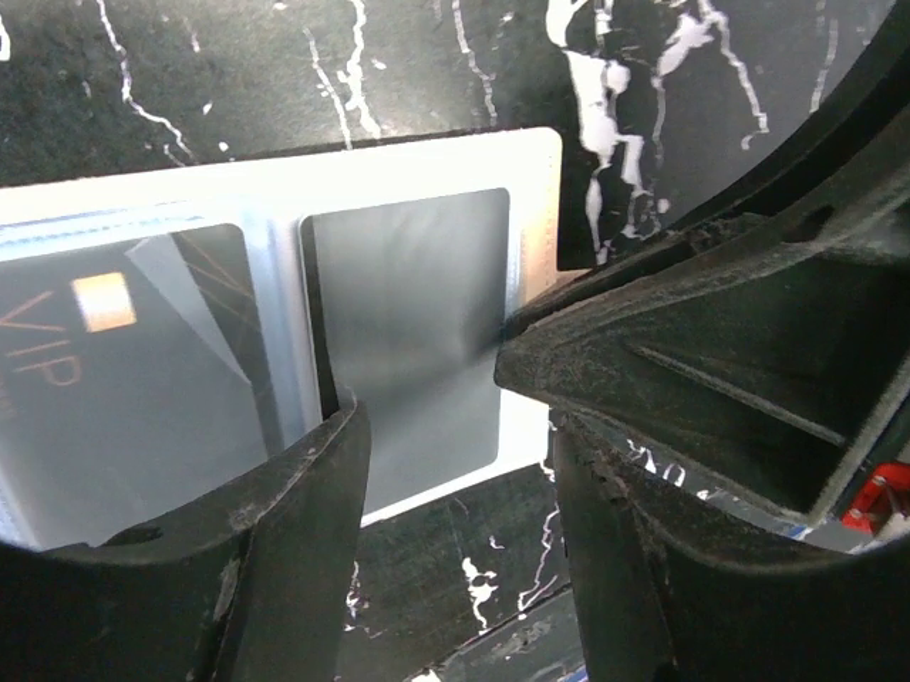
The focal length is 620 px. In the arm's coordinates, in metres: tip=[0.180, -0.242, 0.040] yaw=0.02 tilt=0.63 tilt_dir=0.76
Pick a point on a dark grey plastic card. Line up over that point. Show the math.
Dark grey plastic card: pixel (98, 341)
Going straight down, the gripper lands at: (419, 380)
Error right in the picture ~ -0.071 m
Error up in the picture ~ 0.026 m
Picture right, in the arm's axes = (cos(yaw), sin(yaw)) = (cos(0.02), sin(0.02)) = (1.000, 0.020)
Picture up, in the arm's axes = (-sin(yaw), cos(yaw)) = (-0.020, 1.000)
Move = error right * picture right + error up * picture up = -0.071 * (1.000, 0.020) + 0.026 * (-0.020, 1.000) = (-0.072, 0.025) m
New position = tip + move = (0.180, -0.242) + (-0.072, 0.025) = (0.108, -0.217) m
Length of the move = sqrt((-0.072)**2 + 0.025**2) = 0.076 m
Already lined up (within 0.02 m)? 0.076 >= 0.02, so no
